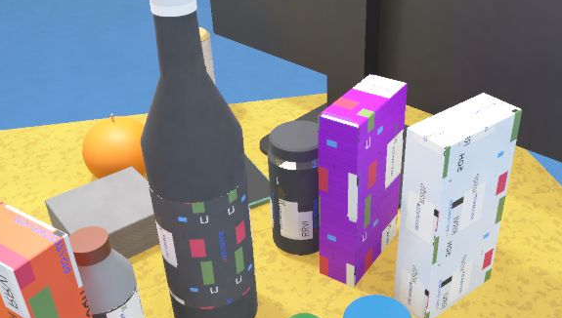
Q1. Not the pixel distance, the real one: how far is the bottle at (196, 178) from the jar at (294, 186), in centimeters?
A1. 14.6 cm

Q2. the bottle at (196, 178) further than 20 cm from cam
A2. yep

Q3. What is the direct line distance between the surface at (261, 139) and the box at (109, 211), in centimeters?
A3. 23.7 cm

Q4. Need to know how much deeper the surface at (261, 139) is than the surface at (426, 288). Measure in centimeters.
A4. 28.6 cm

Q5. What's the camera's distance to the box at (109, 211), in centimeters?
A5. 63.2 cm

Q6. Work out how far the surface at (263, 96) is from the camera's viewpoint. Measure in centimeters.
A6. 257.5 cm

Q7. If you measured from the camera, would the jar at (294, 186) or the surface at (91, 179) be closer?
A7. the jar at (294, 186)

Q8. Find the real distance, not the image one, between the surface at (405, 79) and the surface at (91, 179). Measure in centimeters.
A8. 39.1 cm

